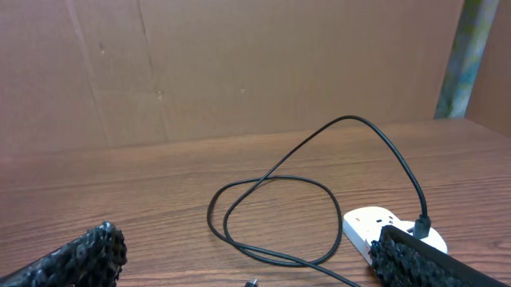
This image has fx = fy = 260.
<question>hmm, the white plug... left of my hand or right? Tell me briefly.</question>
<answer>I'm going with right.</answer>
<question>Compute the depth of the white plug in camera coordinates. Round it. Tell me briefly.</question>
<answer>Roughly 32cm from the viewpoint.</answer>
